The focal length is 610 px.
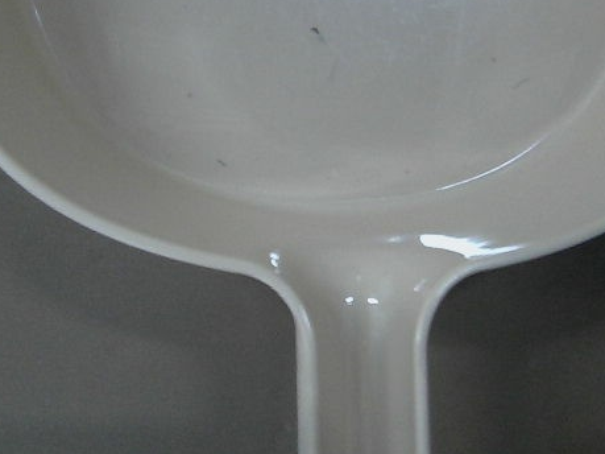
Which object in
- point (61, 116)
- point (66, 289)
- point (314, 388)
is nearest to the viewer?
point (314, 388)

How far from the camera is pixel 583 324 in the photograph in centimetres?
21.2

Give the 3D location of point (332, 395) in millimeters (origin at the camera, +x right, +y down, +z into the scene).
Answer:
(7, 40, 146)

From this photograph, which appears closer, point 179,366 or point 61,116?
point 61,116

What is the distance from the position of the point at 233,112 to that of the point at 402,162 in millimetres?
56

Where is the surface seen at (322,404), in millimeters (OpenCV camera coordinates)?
(5, 42, 145)

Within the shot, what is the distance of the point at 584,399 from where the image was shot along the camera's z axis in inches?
8.44

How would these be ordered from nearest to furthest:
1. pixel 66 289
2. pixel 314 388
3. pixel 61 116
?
pixel 314 388 < pixel 61 116 < pixel 66 289

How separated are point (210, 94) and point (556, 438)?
169 mm

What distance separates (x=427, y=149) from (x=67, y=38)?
11.9cm

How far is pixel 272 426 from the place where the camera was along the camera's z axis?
0.22 metres

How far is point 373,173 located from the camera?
19.6 cm

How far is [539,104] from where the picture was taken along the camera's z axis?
0.633 ft

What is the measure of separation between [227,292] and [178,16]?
0.304 feet

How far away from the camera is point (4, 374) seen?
223 millimetres

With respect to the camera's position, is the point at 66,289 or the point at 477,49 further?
the point at 66,289

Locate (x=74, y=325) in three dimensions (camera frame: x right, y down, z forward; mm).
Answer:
(-80, 35, 220)

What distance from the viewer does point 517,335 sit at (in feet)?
0.70

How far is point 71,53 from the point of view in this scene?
7.68 inches

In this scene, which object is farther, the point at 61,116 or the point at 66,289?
the point at 66,289

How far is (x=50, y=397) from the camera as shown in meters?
0.22

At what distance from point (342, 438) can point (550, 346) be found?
104mm

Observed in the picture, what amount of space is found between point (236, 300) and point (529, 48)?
0.420ft
